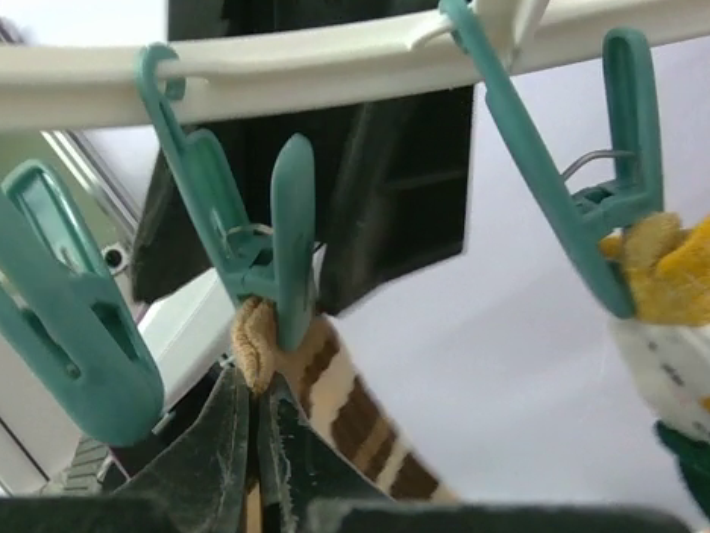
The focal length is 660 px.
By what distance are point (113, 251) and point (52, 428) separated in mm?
1560

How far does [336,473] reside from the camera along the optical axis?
8.5 cm

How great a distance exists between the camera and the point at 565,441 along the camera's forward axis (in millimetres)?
729

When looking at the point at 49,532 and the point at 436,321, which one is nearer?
the point at 49,532

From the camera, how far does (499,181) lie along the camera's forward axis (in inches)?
25.45

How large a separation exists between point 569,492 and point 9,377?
6.454 ft

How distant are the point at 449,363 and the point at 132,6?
536 millimetres

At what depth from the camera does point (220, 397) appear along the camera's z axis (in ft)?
0.385

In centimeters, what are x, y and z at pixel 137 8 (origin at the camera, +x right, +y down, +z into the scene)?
(-24.6, -29.0, 72.5)

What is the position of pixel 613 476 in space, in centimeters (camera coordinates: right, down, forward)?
(26.9, 22.2, 72.3)

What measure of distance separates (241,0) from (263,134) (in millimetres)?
40

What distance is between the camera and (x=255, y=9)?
218mm

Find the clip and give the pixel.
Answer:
[281,236]

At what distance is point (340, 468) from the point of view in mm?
87

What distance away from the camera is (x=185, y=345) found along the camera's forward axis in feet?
1.368

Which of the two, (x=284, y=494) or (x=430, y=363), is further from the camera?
(x=430, y=363)

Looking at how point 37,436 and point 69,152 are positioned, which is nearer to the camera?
point 69,152

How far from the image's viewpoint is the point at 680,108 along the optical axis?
57.0cm
